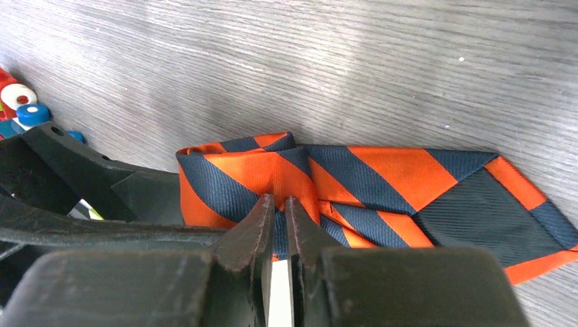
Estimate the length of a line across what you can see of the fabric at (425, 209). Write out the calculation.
True size ≈ 16.5 cm
Opposite edges: (181, 184), (572, 225)
Size in the image = sqrt((572 - 181)^2 + (225 - 184)^2) = 393 px
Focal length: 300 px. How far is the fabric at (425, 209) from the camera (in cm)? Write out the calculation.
Depth = focal length * true size / size in the image = 300 * 16.5 / 393 = 12.6 cm
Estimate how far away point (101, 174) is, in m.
0.18
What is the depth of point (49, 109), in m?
0.32
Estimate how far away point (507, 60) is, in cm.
10.0
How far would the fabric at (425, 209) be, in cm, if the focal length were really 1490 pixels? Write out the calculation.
Depth = focal length * true size / size in the image = 1490 * 16.5 / 393 = 62.6 cm
